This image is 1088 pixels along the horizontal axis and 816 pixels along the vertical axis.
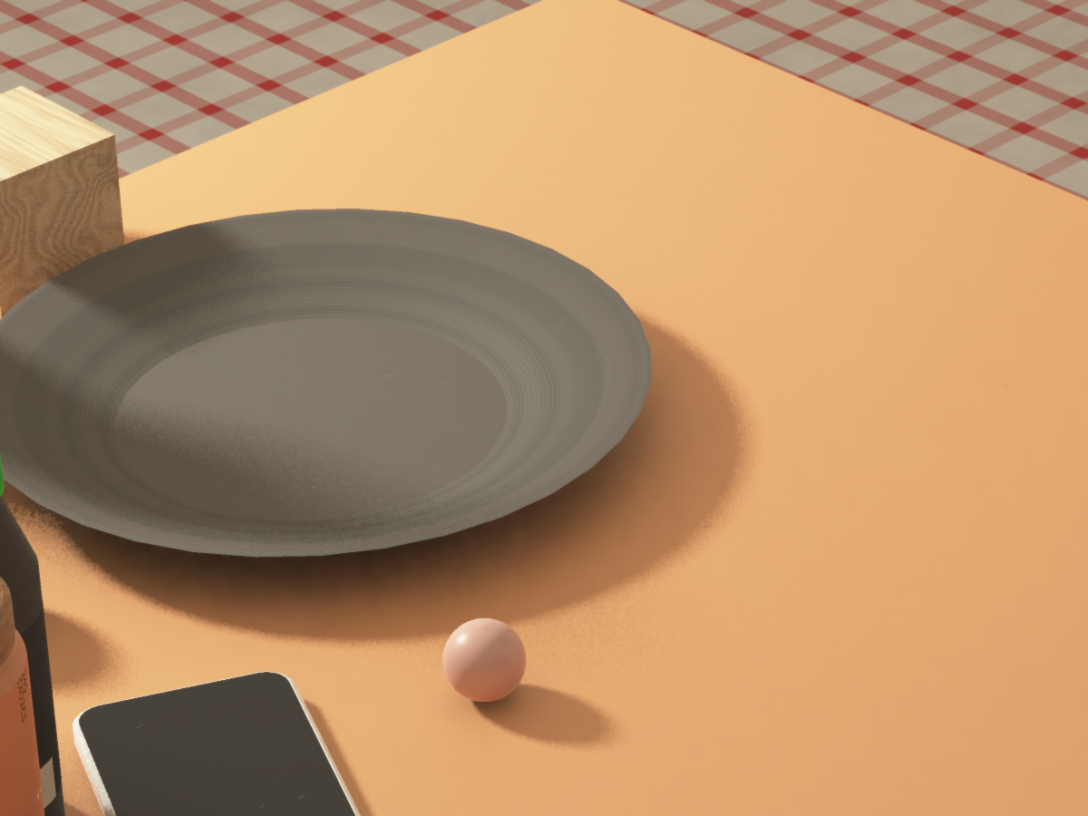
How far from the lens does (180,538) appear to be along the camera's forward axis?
1.325 m

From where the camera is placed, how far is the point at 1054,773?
48.58 inches

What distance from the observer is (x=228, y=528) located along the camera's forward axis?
4.423ft

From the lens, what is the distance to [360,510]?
1.365m

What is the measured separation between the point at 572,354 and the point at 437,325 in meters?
0.062

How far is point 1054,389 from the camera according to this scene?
1430mm

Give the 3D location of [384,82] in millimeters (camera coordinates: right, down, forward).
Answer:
(-65, -132, 1653)

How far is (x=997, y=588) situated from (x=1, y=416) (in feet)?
1.135

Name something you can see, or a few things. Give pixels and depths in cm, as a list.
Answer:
- plate (314, 382): 143.9 cm

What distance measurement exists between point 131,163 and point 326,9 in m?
0.292

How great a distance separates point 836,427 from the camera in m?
1.411

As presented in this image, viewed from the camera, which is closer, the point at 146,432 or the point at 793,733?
the point at 793,733

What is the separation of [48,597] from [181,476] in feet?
0.254

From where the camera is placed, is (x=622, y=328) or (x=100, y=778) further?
(x=622, y=328)

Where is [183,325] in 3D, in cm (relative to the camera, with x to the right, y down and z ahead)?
(-13.0, -3.0, 147.0)

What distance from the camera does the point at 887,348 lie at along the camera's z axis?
57.37 inches

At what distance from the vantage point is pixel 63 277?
4.827 ft

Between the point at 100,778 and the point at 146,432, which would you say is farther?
the point at 146,432
